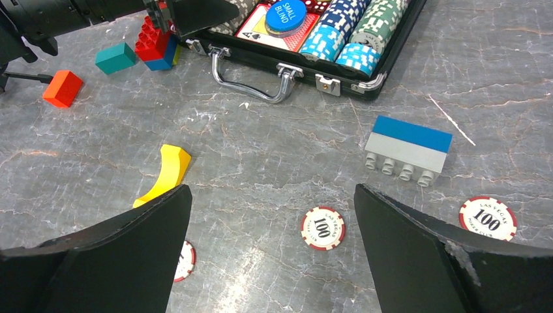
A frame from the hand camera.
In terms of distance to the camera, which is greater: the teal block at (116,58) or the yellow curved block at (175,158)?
the teal block
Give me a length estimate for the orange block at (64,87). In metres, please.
~0.056 m
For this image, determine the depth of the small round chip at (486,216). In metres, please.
~0.232 m
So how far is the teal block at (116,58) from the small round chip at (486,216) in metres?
~0.490 m
